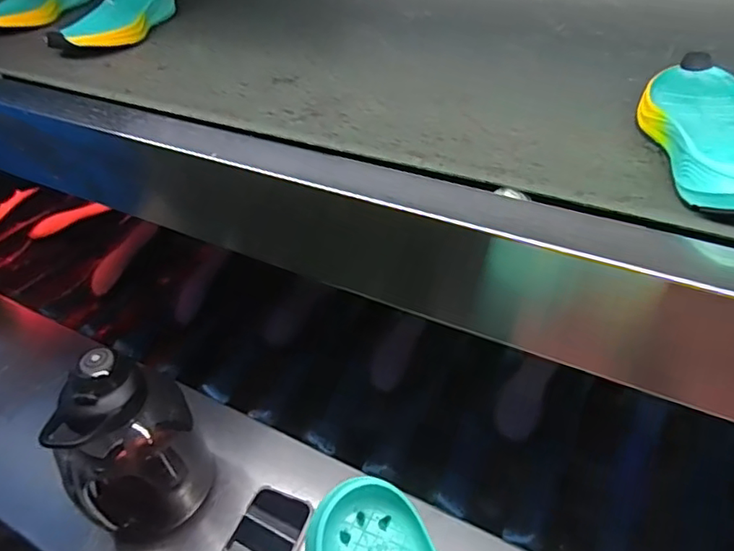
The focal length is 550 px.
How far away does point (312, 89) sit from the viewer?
0.52 metres

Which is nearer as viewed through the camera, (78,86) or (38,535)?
(78,86)

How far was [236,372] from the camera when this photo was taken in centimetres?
87.7

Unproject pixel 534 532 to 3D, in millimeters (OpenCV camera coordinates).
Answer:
(196, 299, 647)

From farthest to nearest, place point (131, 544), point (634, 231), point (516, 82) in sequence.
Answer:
point (131, 544) > point (516, 82) > point (634, 231)

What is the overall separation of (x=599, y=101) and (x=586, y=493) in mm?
494

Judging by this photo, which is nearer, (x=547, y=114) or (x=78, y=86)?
(x=547, y=114)

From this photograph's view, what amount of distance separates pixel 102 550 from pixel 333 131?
1.734 feet

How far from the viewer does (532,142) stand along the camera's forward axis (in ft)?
1.36

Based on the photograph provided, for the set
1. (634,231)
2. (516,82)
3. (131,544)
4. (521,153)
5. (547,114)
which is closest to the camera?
(634,231)

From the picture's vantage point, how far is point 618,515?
66.3cm

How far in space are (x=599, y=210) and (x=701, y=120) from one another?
0.14 metres

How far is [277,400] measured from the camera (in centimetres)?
84.0

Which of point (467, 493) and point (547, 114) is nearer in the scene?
point (547, 114)

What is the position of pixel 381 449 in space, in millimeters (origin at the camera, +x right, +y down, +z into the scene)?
(20, 233, 756)

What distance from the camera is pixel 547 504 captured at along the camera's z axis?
2.203 feet

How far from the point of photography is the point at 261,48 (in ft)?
2.02

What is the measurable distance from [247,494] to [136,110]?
1.460 ft

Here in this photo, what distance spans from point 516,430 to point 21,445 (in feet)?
2.13

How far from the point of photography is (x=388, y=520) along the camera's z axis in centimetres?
34.0

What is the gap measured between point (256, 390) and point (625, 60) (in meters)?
0.66

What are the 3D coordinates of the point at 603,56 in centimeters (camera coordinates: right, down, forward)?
(24.0, -22.3, 53.8)

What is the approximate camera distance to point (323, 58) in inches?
23.08
